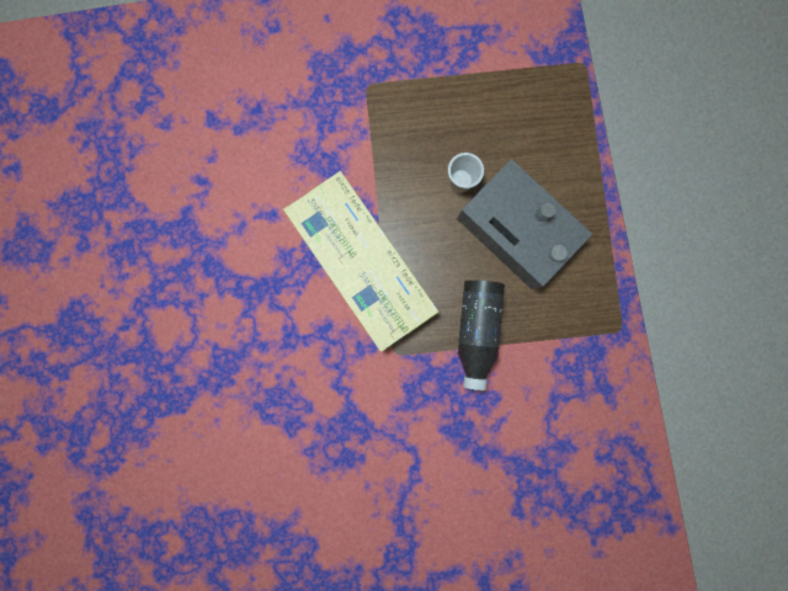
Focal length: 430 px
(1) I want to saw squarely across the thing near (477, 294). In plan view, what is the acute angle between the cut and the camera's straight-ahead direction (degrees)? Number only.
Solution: 84
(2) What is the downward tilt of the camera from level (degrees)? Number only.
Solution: 86
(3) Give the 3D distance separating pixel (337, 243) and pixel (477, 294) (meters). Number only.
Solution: 0.194
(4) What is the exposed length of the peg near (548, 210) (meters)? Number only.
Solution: 0.025
